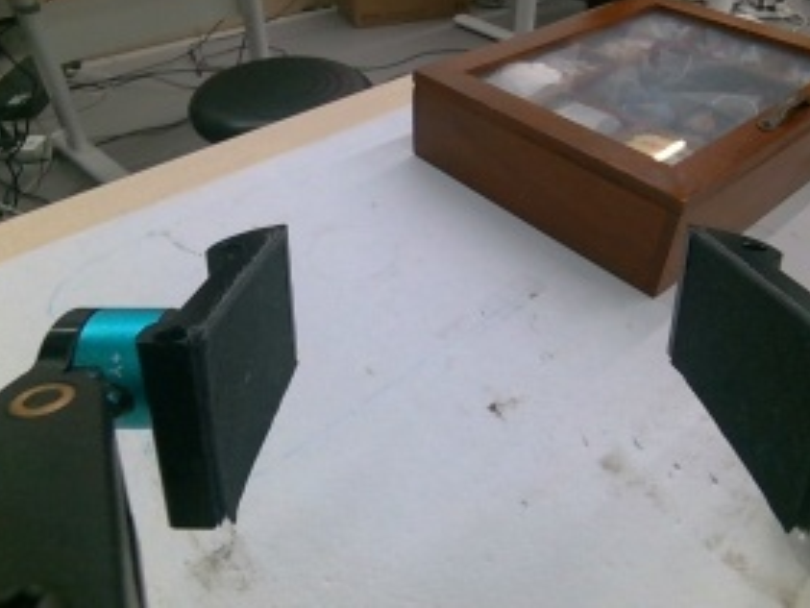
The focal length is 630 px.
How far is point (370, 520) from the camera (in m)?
0.226
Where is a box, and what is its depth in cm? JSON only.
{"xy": [644, 119], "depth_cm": 36.5}
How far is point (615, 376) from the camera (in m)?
0.279
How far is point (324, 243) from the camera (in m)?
0.353
